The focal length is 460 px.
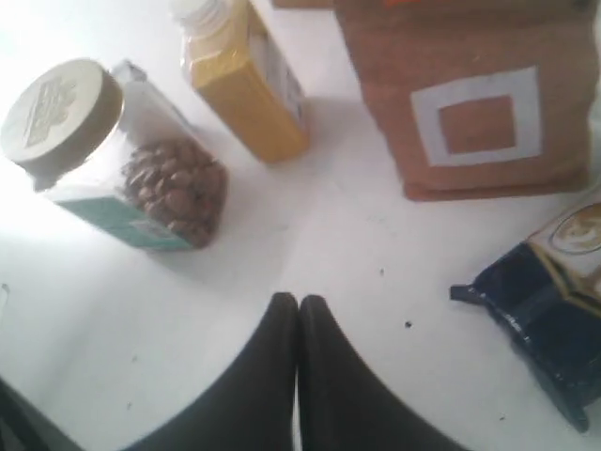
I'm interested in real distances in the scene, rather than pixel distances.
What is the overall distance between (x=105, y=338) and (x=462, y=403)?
0.294m

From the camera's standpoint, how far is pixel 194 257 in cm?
41.1

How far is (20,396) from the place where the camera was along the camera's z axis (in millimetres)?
411

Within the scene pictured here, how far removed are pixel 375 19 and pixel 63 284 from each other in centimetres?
39.1

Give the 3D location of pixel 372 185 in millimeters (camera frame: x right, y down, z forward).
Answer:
(59, -17, 377)

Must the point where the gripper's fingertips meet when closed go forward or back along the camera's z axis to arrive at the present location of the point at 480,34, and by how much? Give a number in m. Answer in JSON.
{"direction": "forward", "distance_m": 0.106}

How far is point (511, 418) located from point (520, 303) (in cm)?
6.6

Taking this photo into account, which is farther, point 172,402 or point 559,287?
point 172,402

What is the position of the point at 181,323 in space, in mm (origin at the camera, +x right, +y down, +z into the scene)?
(-97, 97, 382)

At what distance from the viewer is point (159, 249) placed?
0.422 m

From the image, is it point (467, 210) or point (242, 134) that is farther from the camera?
point (242, 134)

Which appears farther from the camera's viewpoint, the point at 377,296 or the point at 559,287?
the point at 377,296

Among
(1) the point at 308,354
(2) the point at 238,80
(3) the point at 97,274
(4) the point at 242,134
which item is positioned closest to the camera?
(1) the point at 308,354

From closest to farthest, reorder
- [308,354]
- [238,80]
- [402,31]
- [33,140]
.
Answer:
[308,354]
[402,31]
[33,140]
[238,80]

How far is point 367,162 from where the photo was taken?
390 mm

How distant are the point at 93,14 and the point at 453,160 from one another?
2.113 feet

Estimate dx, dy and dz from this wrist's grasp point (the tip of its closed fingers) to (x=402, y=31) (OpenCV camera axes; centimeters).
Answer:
(5.2, -11.9, 11.3)

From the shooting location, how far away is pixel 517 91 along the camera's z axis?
24.8 cm

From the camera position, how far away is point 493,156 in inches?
11.59

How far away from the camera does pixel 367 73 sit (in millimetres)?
260

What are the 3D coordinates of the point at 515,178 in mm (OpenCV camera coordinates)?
(144, -18, 311)

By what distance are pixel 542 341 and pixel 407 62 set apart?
6.49 inches

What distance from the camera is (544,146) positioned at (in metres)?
0.279

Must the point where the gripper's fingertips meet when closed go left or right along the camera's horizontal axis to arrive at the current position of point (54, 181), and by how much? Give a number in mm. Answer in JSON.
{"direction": "left", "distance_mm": 162}

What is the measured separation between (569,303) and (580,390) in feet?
0.143

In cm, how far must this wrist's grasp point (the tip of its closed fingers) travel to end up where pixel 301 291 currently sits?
23.7

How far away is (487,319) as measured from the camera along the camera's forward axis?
0.295m
